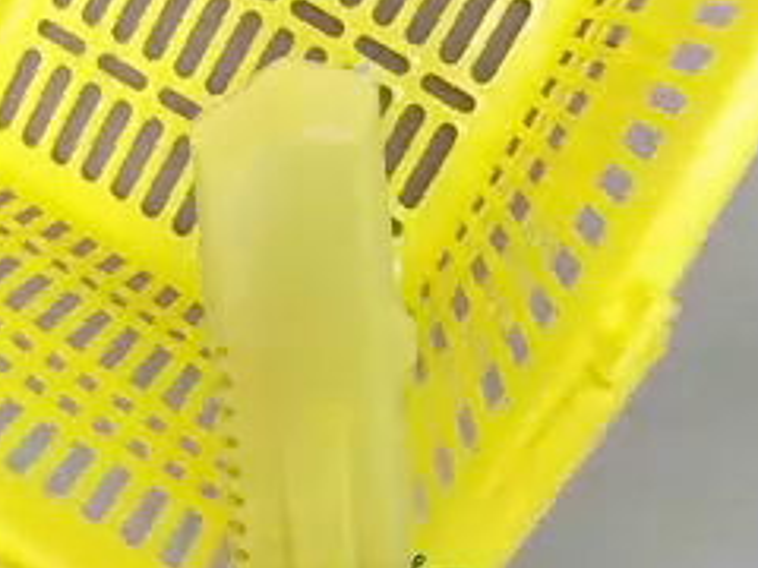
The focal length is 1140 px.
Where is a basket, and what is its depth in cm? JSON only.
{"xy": [661, 108], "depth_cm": 25.8}
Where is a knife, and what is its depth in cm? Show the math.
Pixel: (314, 396)
Edge pixels: (235, 534), (411, 515)
Apparent size = sqrt((411 - 235)^2 + (534 - 515)^2) = 177 px
Actual size: about 2.1 cm
Depth = focal length * actual size / apparent size = 1140 * 2.1 / 177 = 13.5 cm
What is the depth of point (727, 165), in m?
0.227
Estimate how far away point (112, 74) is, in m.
0.431
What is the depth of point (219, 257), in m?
0.125
